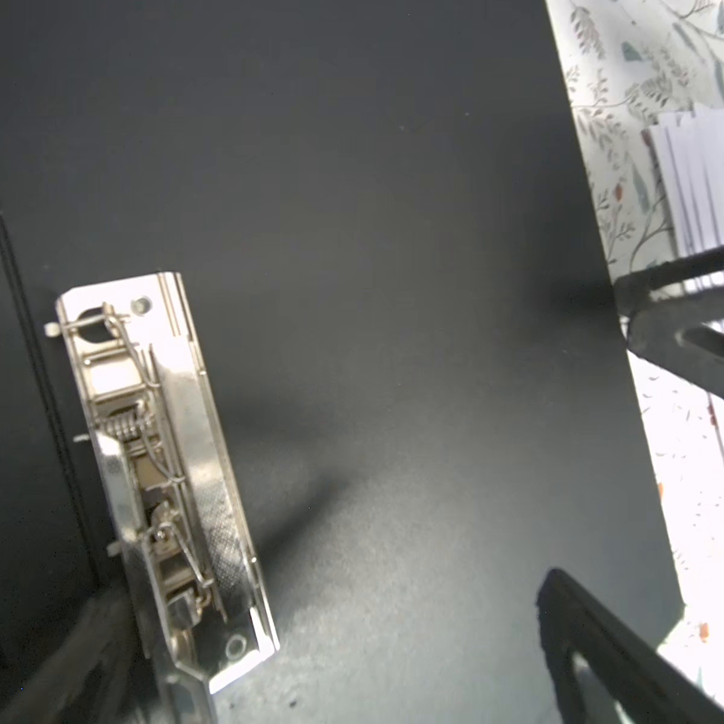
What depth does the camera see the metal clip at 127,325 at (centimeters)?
10 cm.
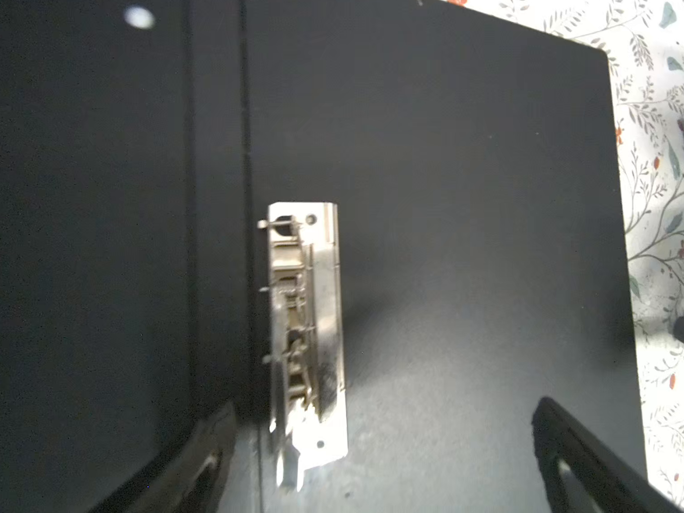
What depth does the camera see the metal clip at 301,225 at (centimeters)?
13 cm.
